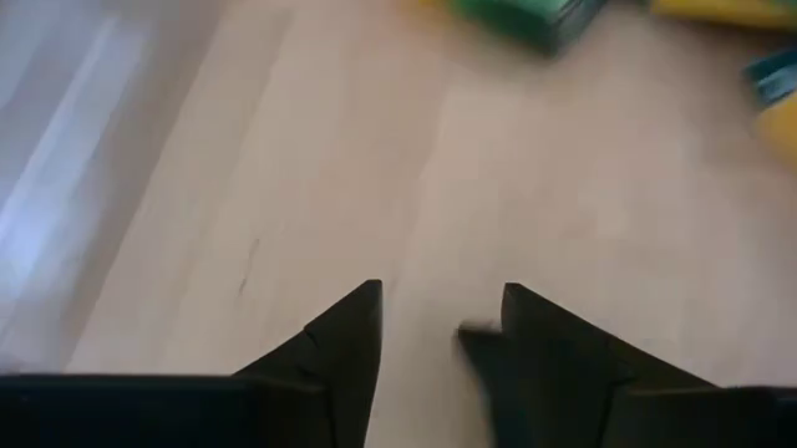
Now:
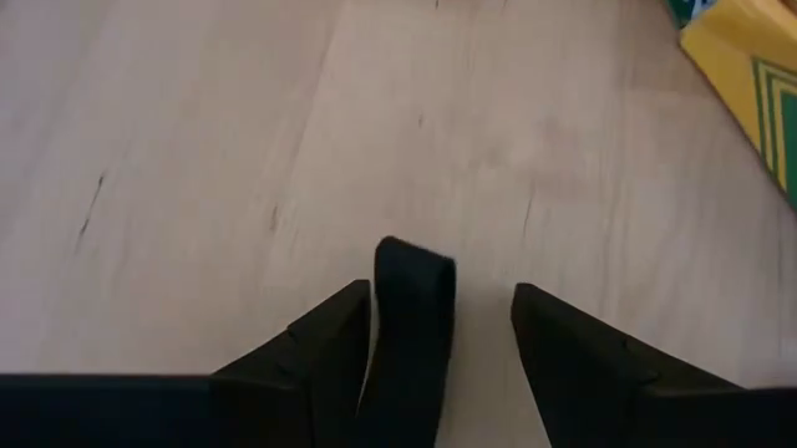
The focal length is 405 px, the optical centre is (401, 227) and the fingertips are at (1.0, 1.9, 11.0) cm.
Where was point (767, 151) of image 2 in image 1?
out of view
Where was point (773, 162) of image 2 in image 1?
out of view
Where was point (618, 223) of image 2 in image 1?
[702, 287]
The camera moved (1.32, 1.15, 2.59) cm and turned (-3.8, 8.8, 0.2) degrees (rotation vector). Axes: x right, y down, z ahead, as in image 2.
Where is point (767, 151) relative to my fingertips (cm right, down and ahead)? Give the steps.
Match in image 1: out of view, so can't triangulate
Depth by eye ≈ 10.7 cm
Right of the camera = (x - centre x) · depth / focal length = (767 - 401) · 10.7 / 405 = 9.7 cm
Down from the camera = (y - centre y) · depth / focal length = (151 - 227) · 10.7 / 405 = -2.0 cm
Offset = (right, down, depth) - fingertips = (9.7, -2.0, 10.7) - (1.0, 1.9, 11.0) = (8.7, -3.9, -0.3) cm
Between the fingers? no
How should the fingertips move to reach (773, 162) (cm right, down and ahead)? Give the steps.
Match in image 1: out of view, so can't triangulate
Depth by eye ≈ 10.6 cm
Right of the camera ≈ 9.9 cm
Down from the camera ≈ -1.7 cm
Offset = (right, down, depth) - fingertips = (9.9, -1.7, 10.6) - (1.0, 1.9, 11.0) = (8.9, -3.6, -0.4) cm
Between the fingers? no
